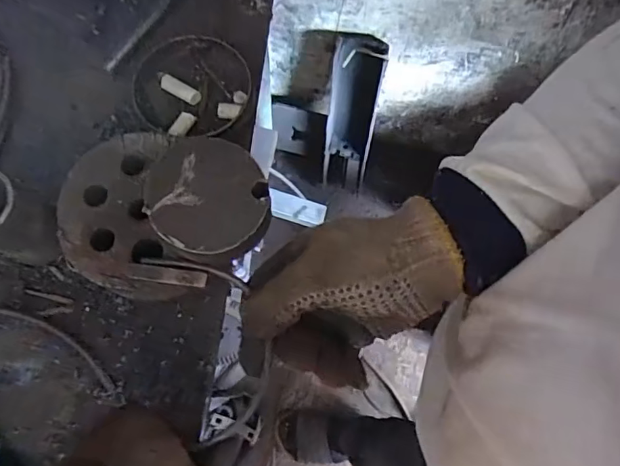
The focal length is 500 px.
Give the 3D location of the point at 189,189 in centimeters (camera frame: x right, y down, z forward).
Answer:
(-7.1, -2.6, 29.2)

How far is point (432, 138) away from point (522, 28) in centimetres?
39.2

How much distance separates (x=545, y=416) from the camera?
234 millimetres

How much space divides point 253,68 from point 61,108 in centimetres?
15.4

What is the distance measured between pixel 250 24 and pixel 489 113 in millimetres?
870

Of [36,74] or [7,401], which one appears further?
[36,74]

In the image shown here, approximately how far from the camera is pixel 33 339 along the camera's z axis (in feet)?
1.110

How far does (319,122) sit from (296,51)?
0.191 m

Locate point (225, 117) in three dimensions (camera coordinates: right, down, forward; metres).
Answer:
(-0.066, -0.089, 0.383)

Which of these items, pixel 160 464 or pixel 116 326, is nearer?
pixel 160 464

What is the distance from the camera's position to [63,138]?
0.386 metres

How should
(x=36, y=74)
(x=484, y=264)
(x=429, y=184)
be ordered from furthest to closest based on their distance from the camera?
(x=429, y=184) > (x=36, y=74) > (x=484, y=264)

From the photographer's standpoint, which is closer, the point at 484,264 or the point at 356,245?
the point at 356,245

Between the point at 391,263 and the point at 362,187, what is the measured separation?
3.445ft

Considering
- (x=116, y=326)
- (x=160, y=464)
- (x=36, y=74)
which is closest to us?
(x=160, y=464)

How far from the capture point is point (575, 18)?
84.8cm

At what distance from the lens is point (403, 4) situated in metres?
0.861

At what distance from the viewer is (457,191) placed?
0.293m

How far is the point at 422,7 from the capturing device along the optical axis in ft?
2.838

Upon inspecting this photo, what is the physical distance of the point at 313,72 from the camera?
1.103 meters

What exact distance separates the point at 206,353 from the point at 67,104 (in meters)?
0.226

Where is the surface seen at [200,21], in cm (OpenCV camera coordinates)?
(-9.0, -17.4, 40.7)

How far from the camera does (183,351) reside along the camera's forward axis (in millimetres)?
339
